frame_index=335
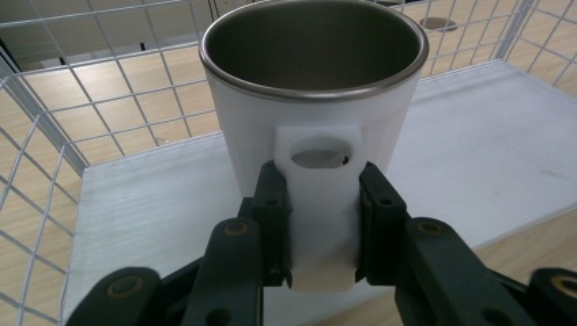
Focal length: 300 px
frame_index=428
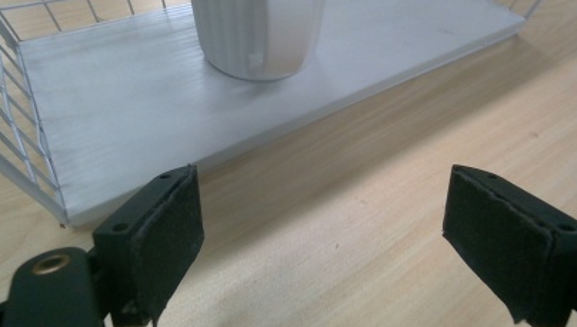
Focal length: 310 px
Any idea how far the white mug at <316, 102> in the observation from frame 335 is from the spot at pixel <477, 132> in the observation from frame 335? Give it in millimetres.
210
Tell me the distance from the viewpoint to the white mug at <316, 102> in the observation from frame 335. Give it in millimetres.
80
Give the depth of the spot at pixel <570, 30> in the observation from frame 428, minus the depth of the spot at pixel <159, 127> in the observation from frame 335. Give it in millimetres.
69
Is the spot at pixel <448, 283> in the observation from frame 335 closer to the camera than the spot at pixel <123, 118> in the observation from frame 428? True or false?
true
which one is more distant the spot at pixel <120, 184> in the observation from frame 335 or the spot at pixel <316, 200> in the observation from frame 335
spot at pixel <120, 184> in the observation from frame 335
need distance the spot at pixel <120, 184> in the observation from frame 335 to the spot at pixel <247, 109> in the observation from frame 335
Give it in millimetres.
158
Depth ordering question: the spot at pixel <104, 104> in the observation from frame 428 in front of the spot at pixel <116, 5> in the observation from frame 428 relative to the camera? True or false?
true
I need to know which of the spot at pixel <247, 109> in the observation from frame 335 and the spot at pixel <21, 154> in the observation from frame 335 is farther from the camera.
spot at pixel <21, 154> in the observation from frame 335
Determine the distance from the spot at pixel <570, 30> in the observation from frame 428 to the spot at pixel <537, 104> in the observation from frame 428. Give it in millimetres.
158
